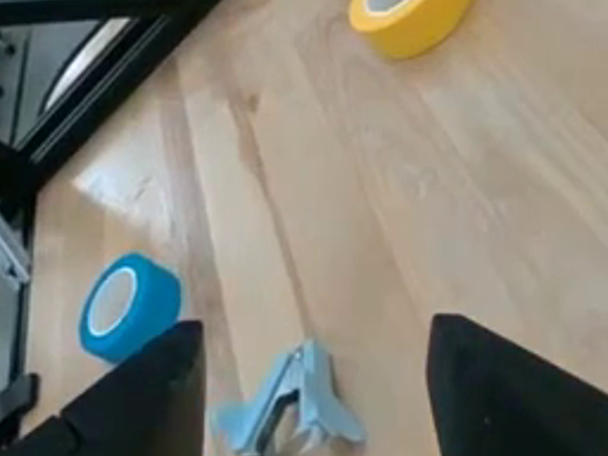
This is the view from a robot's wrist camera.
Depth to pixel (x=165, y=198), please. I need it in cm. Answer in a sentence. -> The depth of pixel (x=165, y=198) is 49.7 cm.
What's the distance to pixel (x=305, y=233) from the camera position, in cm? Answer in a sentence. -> From the lens, pixel (x=305, y=233) is about 37.9 cm away.
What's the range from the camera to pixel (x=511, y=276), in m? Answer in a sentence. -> In this image, the depth of pixel (x=511, y=276) is roughly 0.284 m.
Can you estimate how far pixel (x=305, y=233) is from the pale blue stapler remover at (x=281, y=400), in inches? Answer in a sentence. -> The straight-line distance between the pale blue stapler remover at (x=281, y=400) and pixel (x=305, y=233) is 3.8 in.
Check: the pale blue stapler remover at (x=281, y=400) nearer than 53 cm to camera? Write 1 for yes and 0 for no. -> 1
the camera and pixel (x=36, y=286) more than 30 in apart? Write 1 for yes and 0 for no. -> 0
